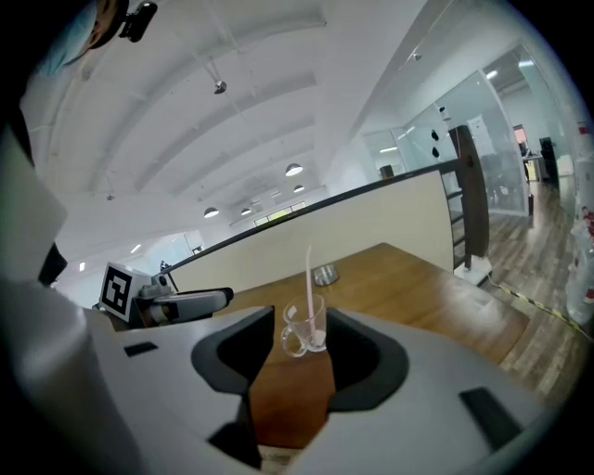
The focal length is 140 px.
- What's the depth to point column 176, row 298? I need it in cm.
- 14 cm
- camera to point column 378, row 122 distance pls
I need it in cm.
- 269 cm
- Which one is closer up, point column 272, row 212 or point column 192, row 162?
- Point column 192, row 162
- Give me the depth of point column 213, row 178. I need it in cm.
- 415 cm
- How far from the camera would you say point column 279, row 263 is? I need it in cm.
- 67 cm
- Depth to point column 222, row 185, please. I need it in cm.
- 471 cm
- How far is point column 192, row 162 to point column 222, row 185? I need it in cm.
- 164 cm
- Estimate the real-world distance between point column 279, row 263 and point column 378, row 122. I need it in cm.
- 425 cm
